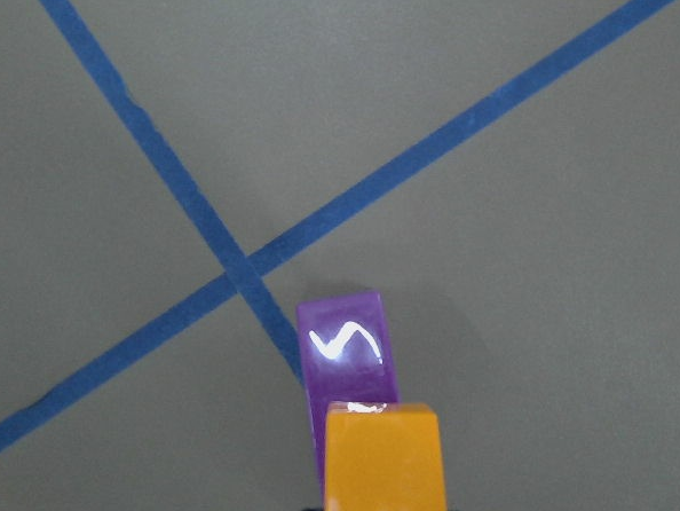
Looking at this photo, what's the depth of point [115, 215]? In centimeters, please. Answer in a sentence.
The depth of point [115, 215] is 21.2 cm.
Let me know the depth of point [28, 201]. In centimeters, please. Answer in a sentence.
Point [28, 201] is at a depth of 21.2 cm.
How far does point [115, 215] sit from point [28, 201]? In centimeters, please. Answer in a sentence.
Measured in 3D, the distance from point [28, 201] to point [115, 215] is 3.6 cm.
Tell me how far into the scene point [238, 391] sits, measured from the camera. In centimeters, please. Answer in a sentence.
The range from the camera to point [238, 391] is 21.1 cm.
Depth to point [84, 123], please. In centimeters, please. Answer in a sentence.
Point [84, 123] is at a depth of 21.3 cm.
Give the depth of point [544, 109] relative to the camera. In centimeters, please. Answer in a sentence.
Point [544, 109] has a depth from the camera of 21.1 cm.
